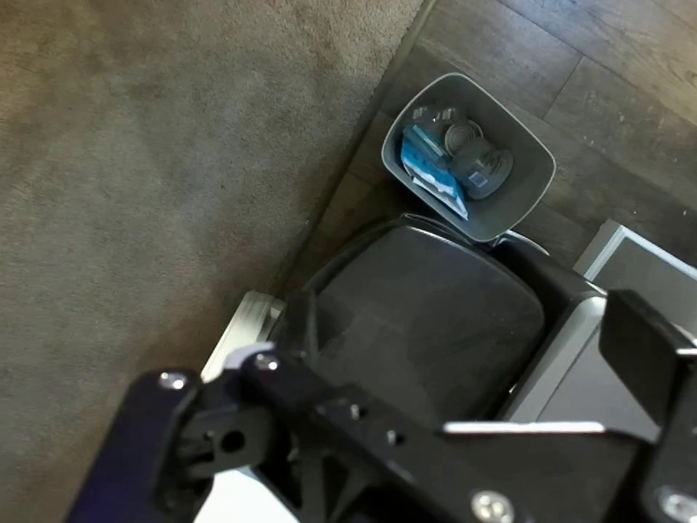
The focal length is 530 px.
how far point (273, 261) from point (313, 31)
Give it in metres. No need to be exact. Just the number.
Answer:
0.5
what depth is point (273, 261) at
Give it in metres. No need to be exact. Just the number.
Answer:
1.2
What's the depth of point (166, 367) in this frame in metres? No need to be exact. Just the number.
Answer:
1.4
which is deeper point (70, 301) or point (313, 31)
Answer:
point (70, 301)
